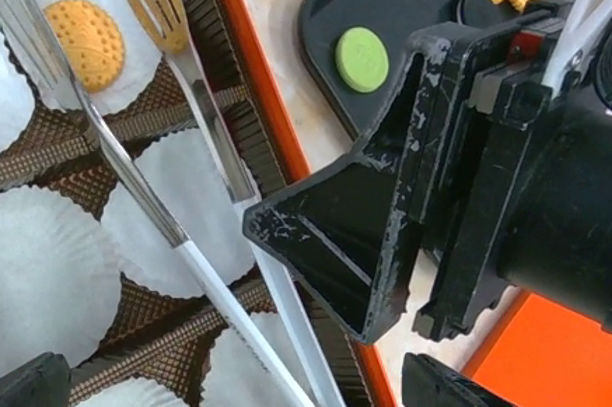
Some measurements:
Q1. From the camera's perspective, if the gripper moves sideways to knock the orange cookie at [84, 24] aside, is the gripper side farthest from the orange cookie its right or left?
A1. right

Q2. If this photo were printed on thin paper and viewed from the front, which side would the orange cookie be on, left or right?
A2. left

